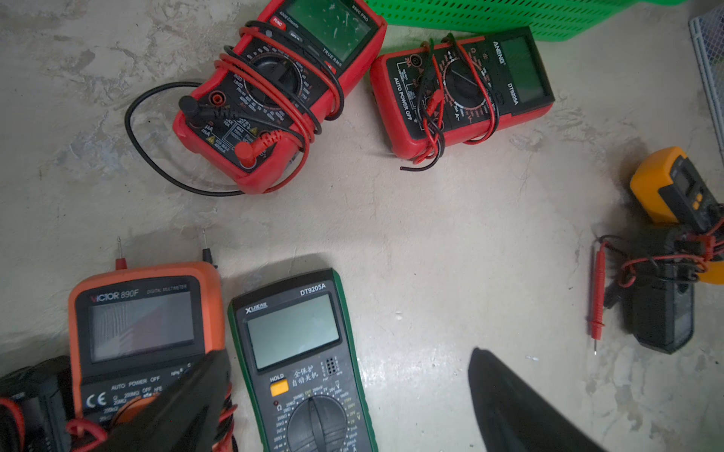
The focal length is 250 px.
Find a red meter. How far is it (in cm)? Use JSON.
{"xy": [280, 83], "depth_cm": 16.7}
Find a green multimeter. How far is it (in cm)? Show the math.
Pixel: (290, 319)
Edge pixels: (246, 383), (356, 359)
Apparent size = √((356 - 246)² + (383 - 359)²) = 113 px
True size ≈ 8.0 cm
Depth = focal length · true size / apparent size = 250 · 8.0 / 113 = 17.7 cm
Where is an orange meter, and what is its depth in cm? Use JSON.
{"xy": [144, 316], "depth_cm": 15.5}
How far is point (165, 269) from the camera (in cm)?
15.9
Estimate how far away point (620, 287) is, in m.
0.270
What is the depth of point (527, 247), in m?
0.265
